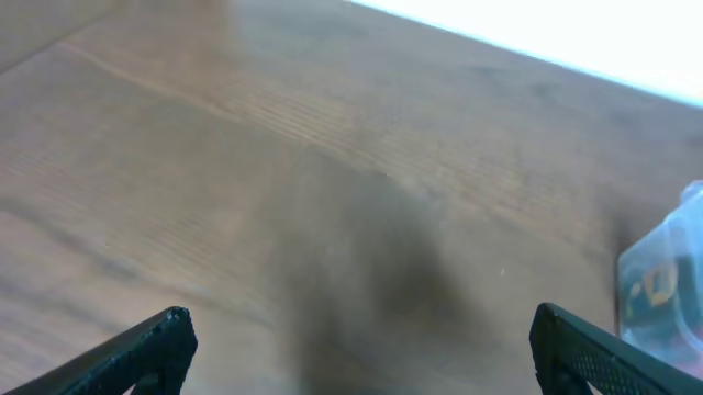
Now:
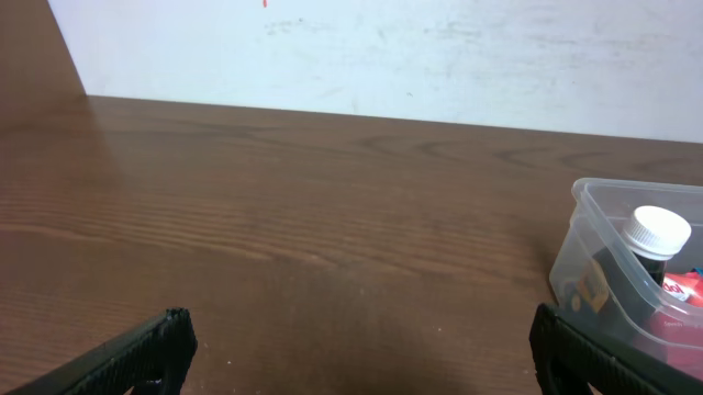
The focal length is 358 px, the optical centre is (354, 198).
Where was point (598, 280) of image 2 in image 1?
[668, 279]
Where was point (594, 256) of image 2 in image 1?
[676, 257]
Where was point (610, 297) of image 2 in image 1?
[672, 298]
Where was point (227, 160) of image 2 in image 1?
[344, 60]
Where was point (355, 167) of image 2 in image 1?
[463, 95]
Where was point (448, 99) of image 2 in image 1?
[587, 37]
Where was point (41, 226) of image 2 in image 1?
[190, 92]
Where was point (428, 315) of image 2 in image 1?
[496, 256]
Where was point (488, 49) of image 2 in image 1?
out of view
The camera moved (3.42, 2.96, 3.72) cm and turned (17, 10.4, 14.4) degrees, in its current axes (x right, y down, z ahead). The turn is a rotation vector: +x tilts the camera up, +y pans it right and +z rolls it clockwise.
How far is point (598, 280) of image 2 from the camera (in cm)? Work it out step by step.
Same point in image 1: (668, 279)
Lens distortion: small
Corrected for the turn = (668, 279) rotated by (-17, -10.4, -14.4) degrees = (608, 308)
Parallax in y = 308 − 280 = 28 px
Pixels from centre = 308 − 198 = 110 px
Depth = (focal length × move down − pixels from centre × move ahead) ÷ parallax = (358 × 2.96 − 110 × 3.72) ÷ 28 = (1059.68 − 409.2) ÷ 28 = 650.48 ÷ 28 = 23.2 cm
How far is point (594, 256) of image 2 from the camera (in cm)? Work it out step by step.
Same point in image 1: (676, 257)
Lens distortion: small
Corrected for the turn = (676, 257) rotated by (-17, -10.4, -14.4) degrees = (605, 286)
Parallax in y = 286 − 256 = 30 px
Pixels from centre = 286 − 198 = 88 px
Depth = (focal length × move down − pixels from centre × move ahead) ÷ parallax = (358 × 2.96 − 88 × 3.72) ÷ 30 = (1059.68 − 327.36) ÷ 30 = 732.32 ÷ 30 = 24.4 cm
